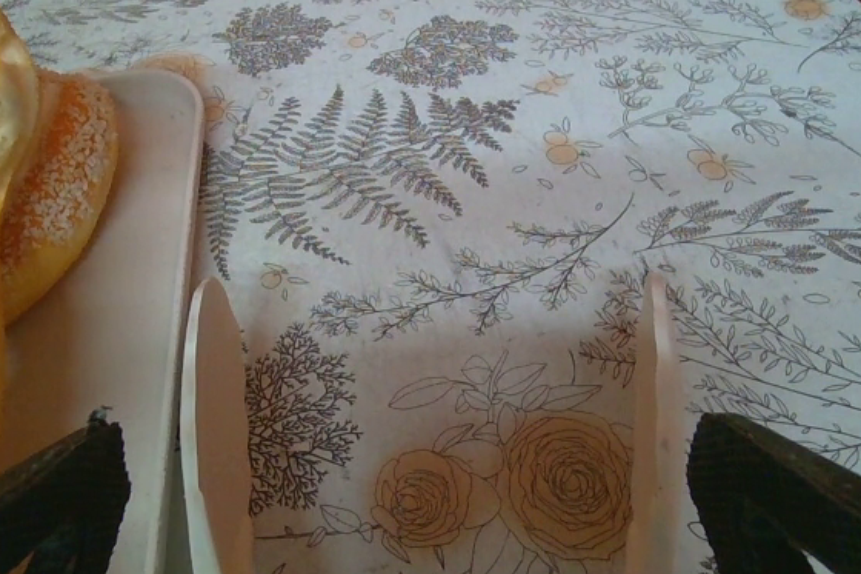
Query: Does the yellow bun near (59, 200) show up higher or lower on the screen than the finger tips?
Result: higher
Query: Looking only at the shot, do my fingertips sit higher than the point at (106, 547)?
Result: yes
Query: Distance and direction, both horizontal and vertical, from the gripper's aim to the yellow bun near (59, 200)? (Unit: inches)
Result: left: 4.3, up: 0.0
